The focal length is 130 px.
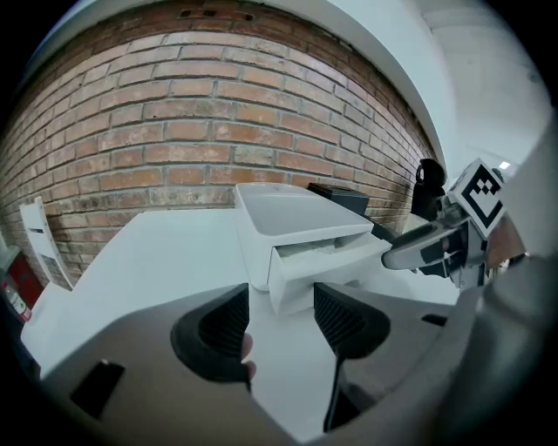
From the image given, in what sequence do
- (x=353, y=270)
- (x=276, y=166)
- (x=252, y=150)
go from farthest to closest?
1. (x=276, y=166)
2. (x=252, y=150)
3. (x=353, y=270)

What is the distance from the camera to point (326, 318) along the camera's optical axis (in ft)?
0.24

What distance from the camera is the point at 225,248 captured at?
215 millimetres

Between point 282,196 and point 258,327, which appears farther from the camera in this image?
point 282,196

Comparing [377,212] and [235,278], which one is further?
[377,212]

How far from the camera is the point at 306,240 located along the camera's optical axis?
134 millimetres

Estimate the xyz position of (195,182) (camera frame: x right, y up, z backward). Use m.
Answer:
(-0.231, 0.103, -0.310)

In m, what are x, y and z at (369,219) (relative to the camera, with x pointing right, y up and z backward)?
(0.224, 0.003, -0.300)

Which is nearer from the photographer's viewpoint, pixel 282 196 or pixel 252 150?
pixel 282 196

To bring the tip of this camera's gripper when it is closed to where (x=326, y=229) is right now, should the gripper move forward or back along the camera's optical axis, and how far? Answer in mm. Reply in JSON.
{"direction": "forward", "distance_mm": 33}

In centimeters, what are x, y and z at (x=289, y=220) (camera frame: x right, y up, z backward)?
(0.9, 0.0, -15.7)

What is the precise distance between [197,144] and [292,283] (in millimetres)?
372

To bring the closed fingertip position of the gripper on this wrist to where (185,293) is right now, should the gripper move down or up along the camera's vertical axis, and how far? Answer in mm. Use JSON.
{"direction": "down", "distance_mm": 34}

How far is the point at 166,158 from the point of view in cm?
25.2

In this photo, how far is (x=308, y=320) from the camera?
0.12m

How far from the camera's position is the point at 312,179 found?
440mm

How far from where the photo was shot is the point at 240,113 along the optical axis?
0.28 m

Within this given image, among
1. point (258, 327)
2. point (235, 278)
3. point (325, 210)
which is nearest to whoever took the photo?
point (258, 327)

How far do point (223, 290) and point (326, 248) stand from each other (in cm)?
15.4

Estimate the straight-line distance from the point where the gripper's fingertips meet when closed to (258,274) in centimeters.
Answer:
4.2

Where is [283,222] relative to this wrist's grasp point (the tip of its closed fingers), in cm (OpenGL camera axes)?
(-0.5, 5.1, -4.1)

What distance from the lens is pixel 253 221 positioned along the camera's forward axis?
0.460 feet

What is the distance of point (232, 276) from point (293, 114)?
431mm

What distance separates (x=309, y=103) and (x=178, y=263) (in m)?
0.52

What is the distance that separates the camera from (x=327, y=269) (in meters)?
0.11

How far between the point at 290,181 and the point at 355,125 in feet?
1.16

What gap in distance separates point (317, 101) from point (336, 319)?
51.5 centimetres
